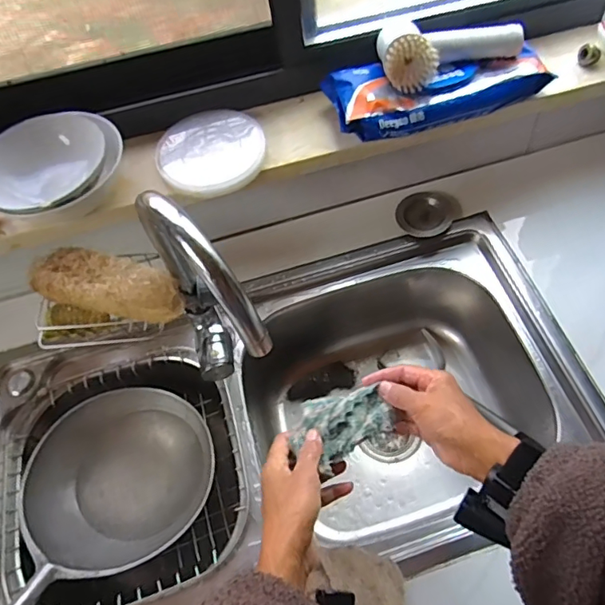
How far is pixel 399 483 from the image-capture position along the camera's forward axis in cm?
79.2

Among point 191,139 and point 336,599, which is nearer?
point 336,599

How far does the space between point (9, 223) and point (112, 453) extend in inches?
13.45

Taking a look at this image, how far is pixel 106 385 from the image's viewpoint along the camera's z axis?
75.1 centimetres

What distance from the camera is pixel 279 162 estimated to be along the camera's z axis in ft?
2.272

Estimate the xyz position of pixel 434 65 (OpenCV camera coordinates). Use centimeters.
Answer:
(17.4, -31.1, 64.6)

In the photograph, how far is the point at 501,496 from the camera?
0.421 meters

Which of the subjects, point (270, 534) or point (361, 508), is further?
point (361, 508)

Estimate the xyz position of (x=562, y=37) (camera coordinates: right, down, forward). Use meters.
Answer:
(0.408, -0.415, 0.758)

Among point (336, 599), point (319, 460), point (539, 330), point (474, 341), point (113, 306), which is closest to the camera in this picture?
point (336, 599)

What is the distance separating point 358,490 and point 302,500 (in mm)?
379

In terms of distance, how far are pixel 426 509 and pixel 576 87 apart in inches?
26.80

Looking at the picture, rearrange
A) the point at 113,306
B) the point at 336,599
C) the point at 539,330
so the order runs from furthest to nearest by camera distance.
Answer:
the point at 539,330, the point at 113,306, the point at 336,599

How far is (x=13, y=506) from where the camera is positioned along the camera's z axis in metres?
0.672

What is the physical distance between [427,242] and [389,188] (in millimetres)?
102

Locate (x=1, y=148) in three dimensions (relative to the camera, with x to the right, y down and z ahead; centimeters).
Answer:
(-36.9, -19.2, 65.0)

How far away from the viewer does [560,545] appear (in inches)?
14.19

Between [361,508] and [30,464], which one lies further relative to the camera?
[361,508]

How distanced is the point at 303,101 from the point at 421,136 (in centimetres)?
18.4

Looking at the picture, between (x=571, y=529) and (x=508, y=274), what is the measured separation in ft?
1.477

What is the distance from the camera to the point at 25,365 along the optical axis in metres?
0.753

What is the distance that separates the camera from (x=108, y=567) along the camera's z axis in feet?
2.122

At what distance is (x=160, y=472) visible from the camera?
748 millimetres
